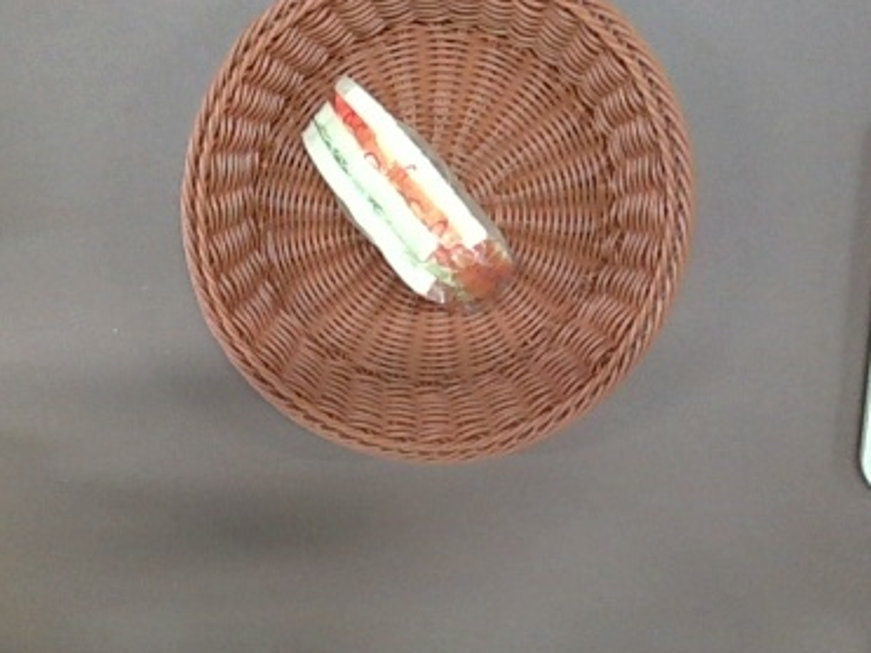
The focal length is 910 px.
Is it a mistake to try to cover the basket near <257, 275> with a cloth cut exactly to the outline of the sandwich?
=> Yes.
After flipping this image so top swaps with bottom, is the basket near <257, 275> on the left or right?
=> Left.
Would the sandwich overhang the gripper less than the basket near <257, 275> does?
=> Yes.
